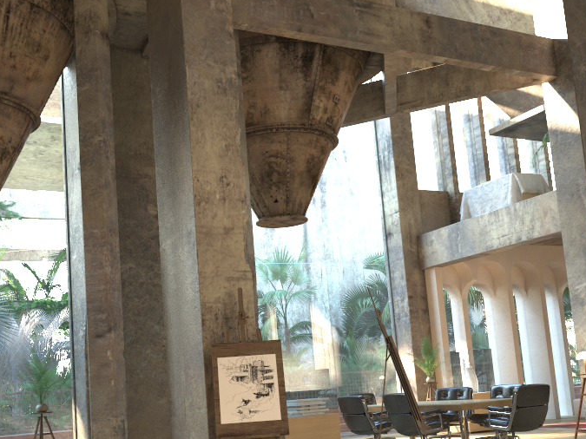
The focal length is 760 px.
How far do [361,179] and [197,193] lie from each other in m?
55.1

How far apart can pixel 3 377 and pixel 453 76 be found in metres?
34.6

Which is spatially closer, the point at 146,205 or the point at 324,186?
the point at 146,205

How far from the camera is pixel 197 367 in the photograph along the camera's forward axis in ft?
25.6

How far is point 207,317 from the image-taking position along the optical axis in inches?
307

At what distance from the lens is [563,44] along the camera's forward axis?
12.7m

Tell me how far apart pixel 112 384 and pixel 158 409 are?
2834 millimetres

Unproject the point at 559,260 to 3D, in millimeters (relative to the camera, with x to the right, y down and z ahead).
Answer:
(6040, 959, 17707)

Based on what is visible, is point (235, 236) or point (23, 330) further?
point (23, 330)

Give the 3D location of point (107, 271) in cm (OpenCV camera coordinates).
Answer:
(-218, 61, 884)

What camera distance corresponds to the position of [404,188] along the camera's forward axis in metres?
16.3

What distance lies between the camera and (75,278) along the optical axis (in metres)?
11.4

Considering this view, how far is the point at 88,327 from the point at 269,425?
9.25 ft

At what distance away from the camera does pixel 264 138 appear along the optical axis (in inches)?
453

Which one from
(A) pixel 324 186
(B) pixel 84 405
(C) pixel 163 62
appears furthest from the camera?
(A) pixel 324 186

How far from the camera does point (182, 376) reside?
321 inches

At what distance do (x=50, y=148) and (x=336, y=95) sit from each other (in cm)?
4119

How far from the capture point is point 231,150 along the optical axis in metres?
8.40

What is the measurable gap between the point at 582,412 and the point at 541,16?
794cm

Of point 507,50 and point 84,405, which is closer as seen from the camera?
point 84,405

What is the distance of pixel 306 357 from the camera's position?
184ft

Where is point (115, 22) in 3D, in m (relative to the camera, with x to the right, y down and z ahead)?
(-2.52, -2.77, 10.94)

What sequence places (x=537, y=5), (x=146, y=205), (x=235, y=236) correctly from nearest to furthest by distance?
(x=235, y=236) → (x=146, y=205) → (x=537, y=5)
